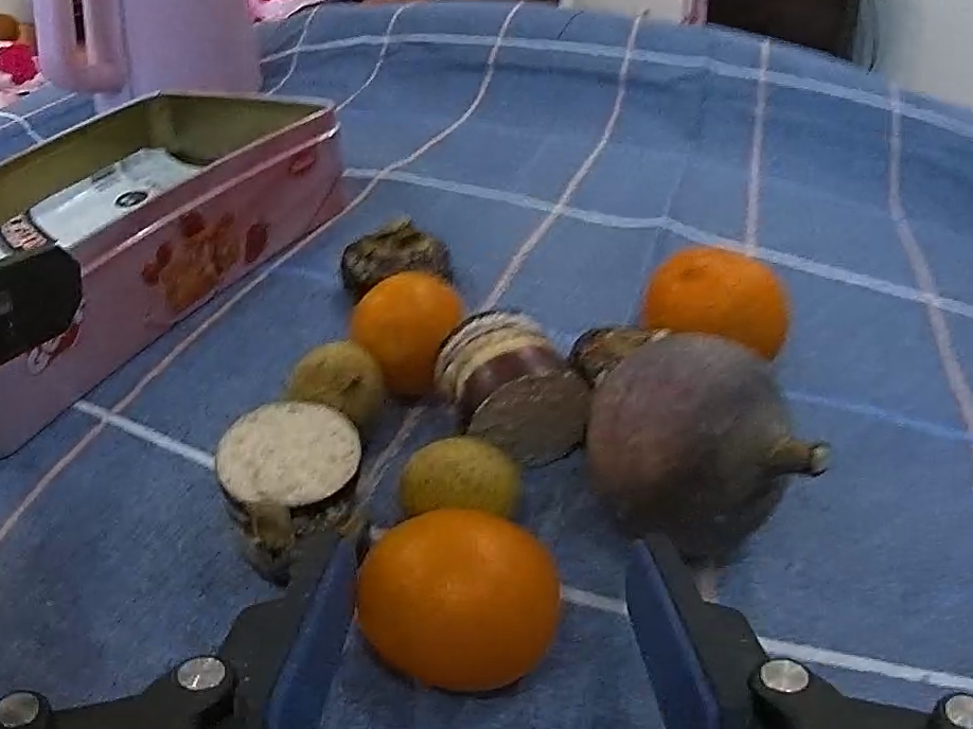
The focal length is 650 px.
1. In a list sorted by increasing x-coordinate, would an object exactly at the image centre come before or after the dark purple round fruit near <693, 450>?
before
2. Which way does the dark purple round fruit near <693, 450> slide in the picture if it's pulled toward the smooth orange near <411, 312>, right or left?
left
3. If you read the image row by row starting at the top edge, which of the smooth orange near <411, 312> or the dark purple round fruit near <693, 450> comes up first?
the smooth orange
